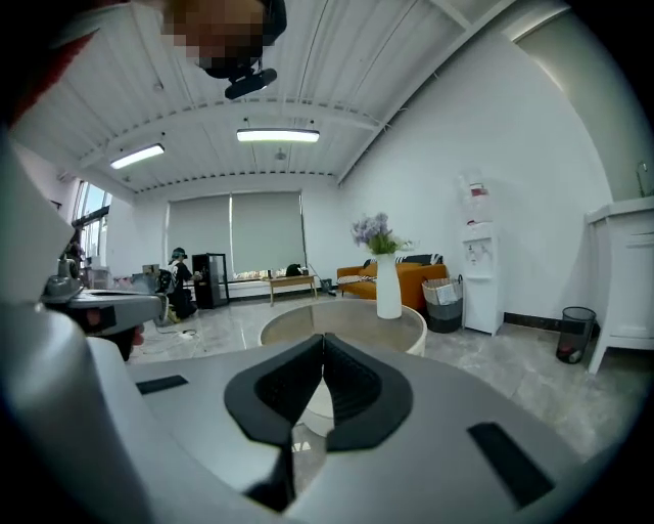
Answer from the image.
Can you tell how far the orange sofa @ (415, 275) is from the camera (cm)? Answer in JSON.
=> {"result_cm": 135.1}
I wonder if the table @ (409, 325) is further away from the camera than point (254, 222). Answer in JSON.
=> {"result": false}
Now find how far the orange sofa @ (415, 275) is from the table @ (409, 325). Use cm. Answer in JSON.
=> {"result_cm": 107.6}
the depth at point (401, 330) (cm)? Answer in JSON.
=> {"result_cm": 42.8}
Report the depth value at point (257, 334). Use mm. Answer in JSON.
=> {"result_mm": 1481}
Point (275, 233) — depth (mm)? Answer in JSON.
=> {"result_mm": 3526}
